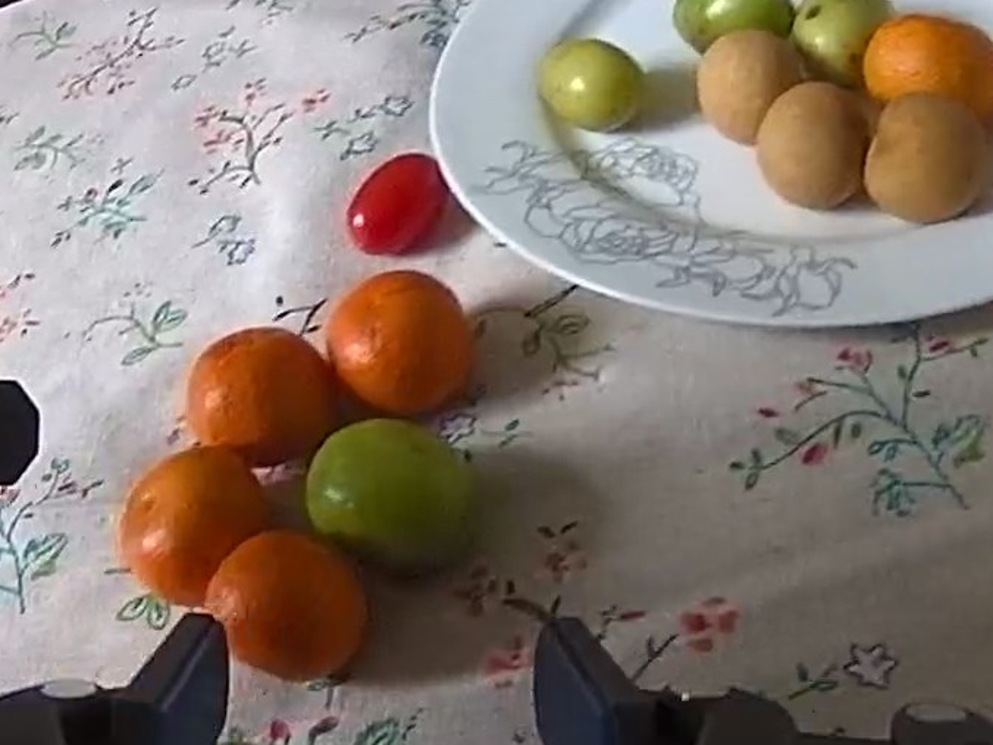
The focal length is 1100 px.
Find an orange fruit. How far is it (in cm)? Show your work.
Location: (287, 600)
Opposite edges: (220, 564), (357, 650)
Size in pixels = sqrt((357 - 220)^2 + (650 - 564)^2) = 162 px
Actual size: about 2.9 cm
Distance = focal length * actual size / size in pixels = 1100 * 2.9 / 162 = 19.7 cm
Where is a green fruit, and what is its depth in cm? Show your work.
Location: (392, 494)
Opposite edges: (317, 452), (474, 536)
Size in pixels = sqrt((474 - 317)^2 + (536 - 452)^2) = 178 px
Actual size: about 3.4 cm
Distance = focal length * actual size / size in pixels = 1100 * 3.4 / 178 = 21.0 cm
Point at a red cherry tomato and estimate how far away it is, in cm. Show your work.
Location: (401, 202)
Opposite edges: (357, 247), (437, 167)
Size in pixels = sqrt((437 - 357)^2 + (247 - 167)^2) = 113 px
Actual size: about 2.9 cm
Distance = focal length * actual size / size in pixels = 1100 * 2.9 / 113 = 28.2 cm
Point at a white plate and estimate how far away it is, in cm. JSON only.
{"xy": [663, 215], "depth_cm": 25.1}
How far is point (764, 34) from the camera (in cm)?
24.7
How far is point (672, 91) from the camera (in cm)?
28.2
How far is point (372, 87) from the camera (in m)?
0.33
